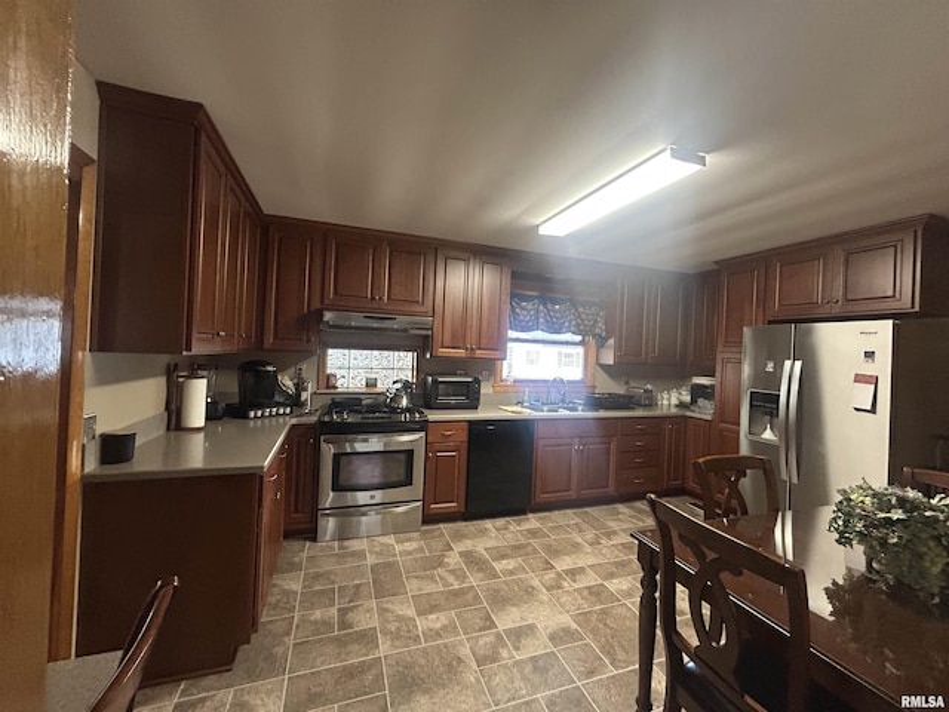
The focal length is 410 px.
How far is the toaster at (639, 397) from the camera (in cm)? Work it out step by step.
Opposite edges: (626, 393), (655, 393)
Actual size ≈ 31.0 cm
Apparent size = 655 − 626 = 29 px
Depth = focal length × actual size / apparent size = 410 × 31.0 / 29 = 438.3 cm
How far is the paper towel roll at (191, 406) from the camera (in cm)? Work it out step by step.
Opposite edges: (194, 375), (191, 430)
Actual size ≈ 32.1 cm
Apparent size = √((194 − 191)² + (430 − 375)²) = 55 px
Depth = focal length × actual size / apparent size = 410 × 32.1 / 55 = 239.3 cm
